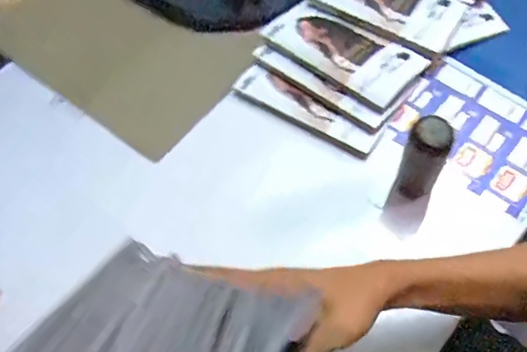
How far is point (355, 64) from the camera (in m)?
0.587
